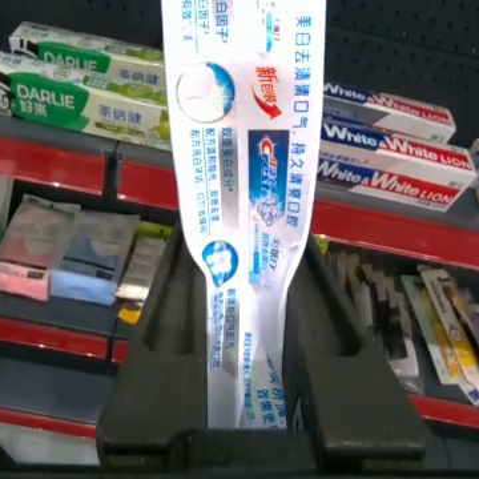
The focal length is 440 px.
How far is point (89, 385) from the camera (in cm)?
108.9
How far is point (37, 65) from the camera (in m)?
0.429
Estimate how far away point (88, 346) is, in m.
0.778
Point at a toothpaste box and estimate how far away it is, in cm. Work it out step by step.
Pixel: (402, 168)
Endpoints: (387, 198), (402, 135)
Span in pixels = √((402 - 387)² + (198 - 135)²) = 65 px
Physical span ≈ 6.4 cm
Depth = focal length × physical span / span in pixels = 440 × 6.4 / 65 = 43.3 cm
